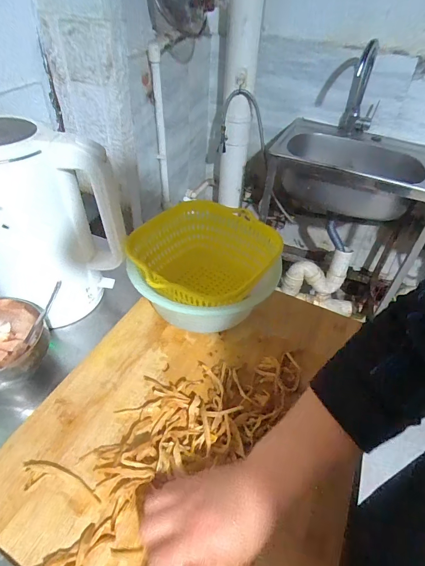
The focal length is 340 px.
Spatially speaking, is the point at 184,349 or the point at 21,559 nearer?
the point at 21,559

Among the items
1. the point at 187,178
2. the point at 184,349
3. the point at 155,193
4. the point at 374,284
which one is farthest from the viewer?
the point at 374,284

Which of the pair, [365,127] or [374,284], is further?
[374,284]

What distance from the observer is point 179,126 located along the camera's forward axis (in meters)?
1.220

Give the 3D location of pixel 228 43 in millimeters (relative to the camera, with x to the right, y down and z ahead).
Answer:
(56, -813, 1164)

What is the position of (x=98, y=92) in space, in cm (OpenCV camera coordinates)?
(-22.1, -37.0, 66.7)

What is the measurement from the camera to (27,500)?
0.345m

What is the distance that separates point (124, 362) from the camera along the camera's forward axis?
0.467 m

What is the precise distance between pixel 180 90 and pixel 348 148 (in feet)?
2.059

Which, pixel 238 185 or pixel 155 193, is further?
pixel 238 185

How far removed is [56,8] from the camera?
594 millimetres

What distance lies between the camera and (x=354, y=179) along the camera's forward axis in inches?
40.44

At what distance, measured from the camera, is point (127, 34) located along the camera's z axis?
2.776 feet

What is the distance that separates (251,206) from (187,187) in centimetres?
34.5

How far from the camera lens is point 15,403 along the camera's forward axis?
0.482 meters

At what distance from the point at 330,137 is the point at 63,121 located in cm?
92.5

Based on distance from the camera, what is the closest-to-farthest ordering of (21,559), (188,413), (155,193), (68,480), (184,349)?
(21,559) → (68,480) → (188,413) → (184,349) → (155,193)

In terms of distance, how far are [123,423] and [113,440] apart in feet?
0.070

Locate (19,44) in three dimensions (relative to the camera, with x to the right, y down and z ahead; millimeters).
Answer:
(-364, -450, 651)

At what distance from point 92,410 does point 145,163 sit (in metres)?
0.867

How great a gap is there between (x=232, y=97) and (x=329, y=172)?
17.99 inches

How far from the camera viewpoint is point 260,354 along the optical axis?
483 millimetres

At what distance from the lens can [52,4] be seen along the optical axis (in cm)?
59.1
